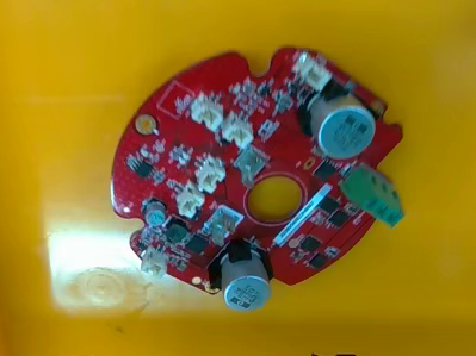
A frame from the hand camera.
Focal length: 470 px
Query: How wide does the hand have to open to take the round red circuit board located at (261,174) in mm? A rough figure will do.
Result: About 100 mm.
Query: Need depth of the round red circuit board located at (261,174) from the camera. (Unit: mm) A rough figure will do.
Result: It's 151 mm away.
